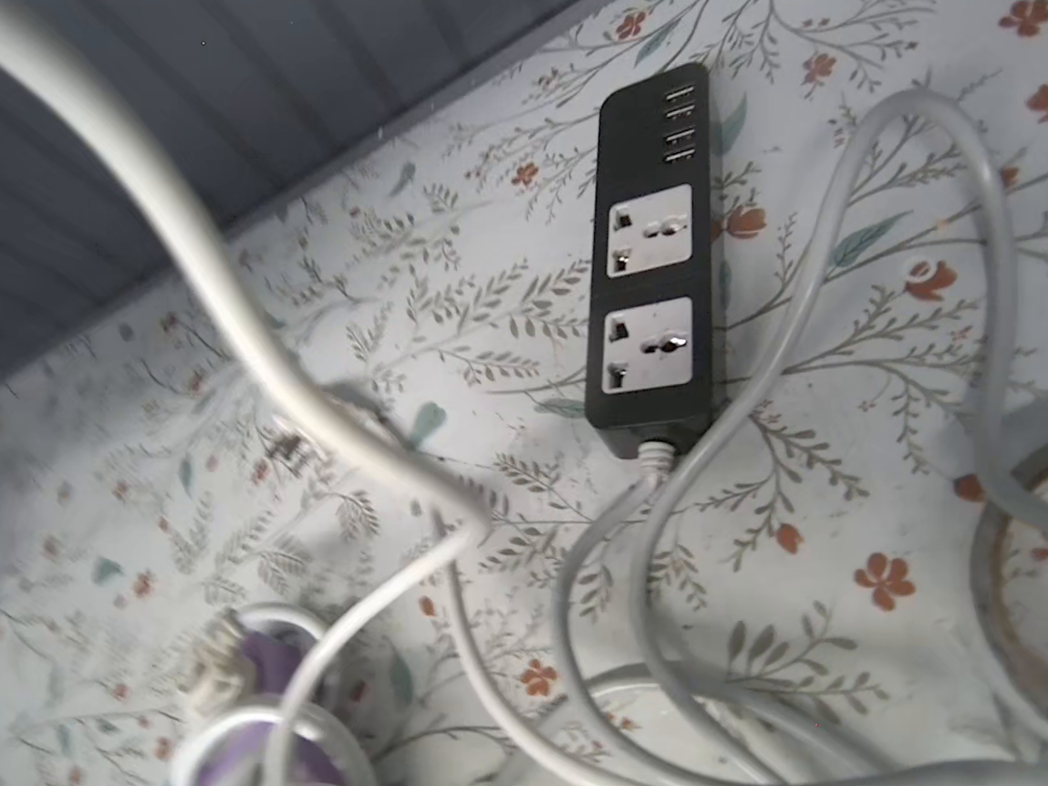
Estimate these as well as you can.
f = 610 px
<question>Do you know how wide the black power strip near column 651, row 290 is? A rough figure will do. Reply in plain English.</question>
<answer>The black power strip near column 651, row 290 is roughly 5 centimetres across.</answer>
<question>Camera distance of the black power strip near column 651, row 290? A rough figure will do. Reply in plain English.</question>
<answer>The camera sees the black power strip near column 651, row 290 at a depth of 24 centimetres.</answer>
